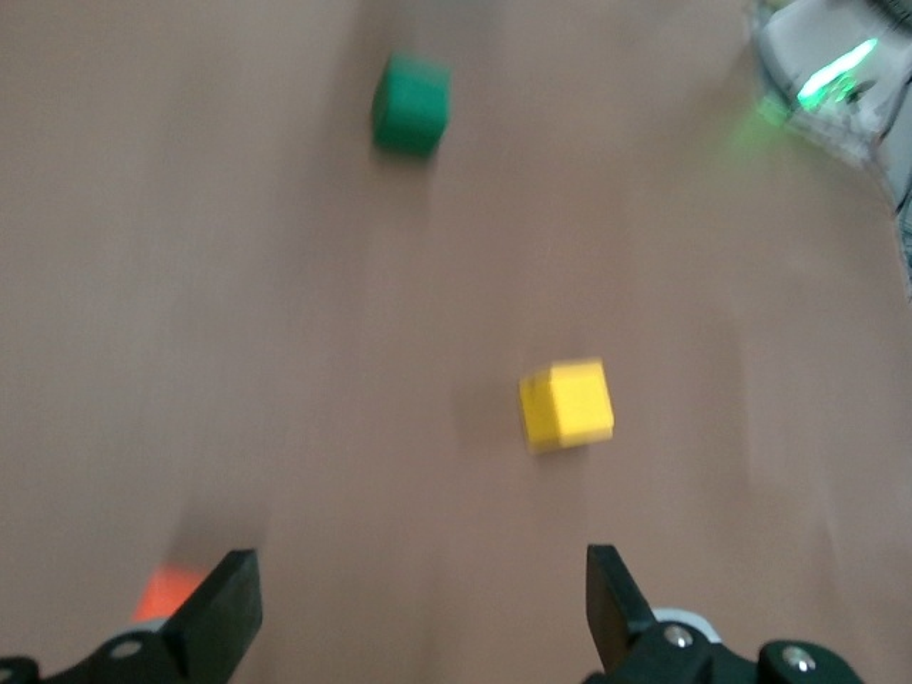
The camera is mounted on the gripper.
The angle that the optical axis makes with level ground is 62 deg.
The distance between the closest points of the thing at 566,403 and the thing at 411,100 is 19.8 centimetres.
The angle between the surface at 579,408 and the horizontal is 2 deg.
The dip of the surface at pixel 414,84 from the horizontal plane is 1 deg.
